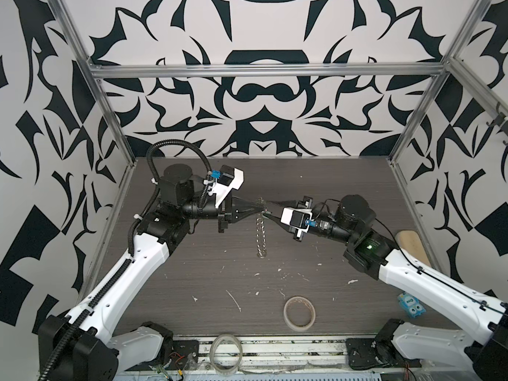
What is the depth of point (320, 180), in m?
1.220
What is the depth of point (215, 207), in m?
0.596
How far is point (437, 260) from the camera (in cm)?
98.4
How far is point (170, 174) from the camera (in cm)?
54.9
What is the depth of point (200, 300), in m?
0.856
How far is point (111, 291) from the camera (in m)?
0.441
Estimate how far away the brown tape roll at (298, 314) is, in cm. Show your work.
True span ~ 10.0 cm
Opposite edges: (282, 314), (315, 314)
Span in the image = 315 - 282 = 33 px
Focal length ~ 280 px
Distance from the camera = focal length * true span / span in the image = 280 * 10.0 / 33 = 84.8 cm
